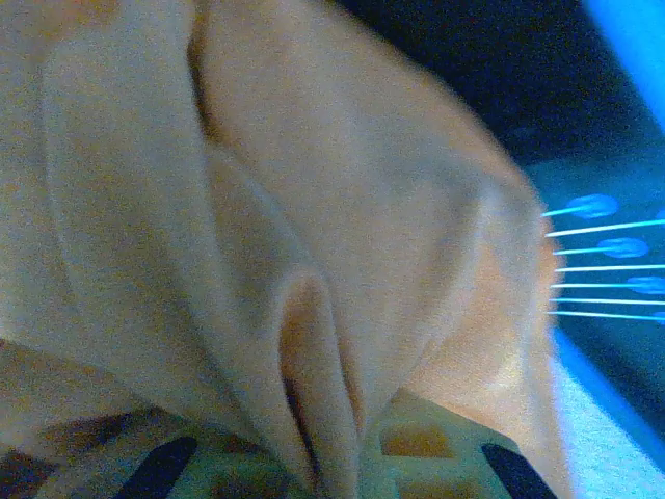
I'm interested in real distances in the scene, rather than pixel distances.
Any idea how far the spot at <557, 120> is from the spot at <659, 363>? Tell me briefly.

The distance is about 24.5 centimetres.

How far does the spot at <556, 127> lie from the point of view of this shot? Tell me briefly.

The camera is 19.9 centimetres from the spot at <556, 127>.

So how far away from us is the spot at <616, 307> in this picture? Tell me briefly.

28.8 centimetres from the camera.

how far is the spot at <594, 239> from the spot at <558, 309> in real life
Tell me briefly.

About 10.5 centimetres apart.

Is the spot at <632, 304> nearer the camera than the spot at <558, 309>, or is it the reverse? Tell me briefly.

The spot at <632, 304> is closer to the camera.

